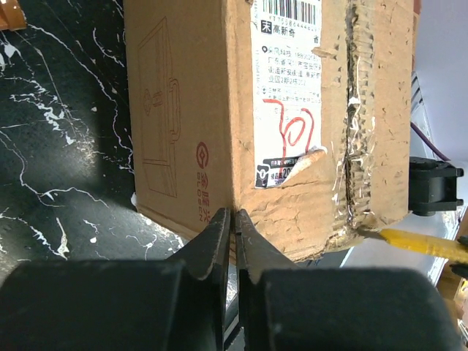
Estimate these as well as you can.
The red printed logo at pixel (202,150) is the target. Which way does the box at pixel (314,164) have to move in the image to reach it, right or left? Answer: Left.
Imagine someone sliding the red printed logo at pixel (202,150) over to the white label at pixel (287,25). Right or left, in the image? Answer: Right.
